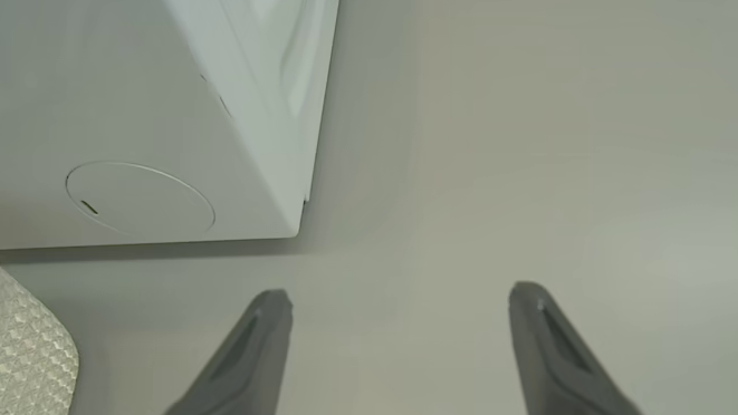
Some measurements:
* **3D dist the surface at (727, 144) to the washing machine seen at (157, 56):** 46.7 centimeters
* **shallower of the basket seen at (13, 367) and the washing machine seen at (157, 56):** the washing machine
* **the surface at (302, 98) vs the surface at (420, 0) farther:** the surface at (420, 0)
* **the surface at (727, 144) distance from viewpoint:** 47.9 centimeters
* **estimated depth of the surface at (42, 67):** 33.0 centimeters
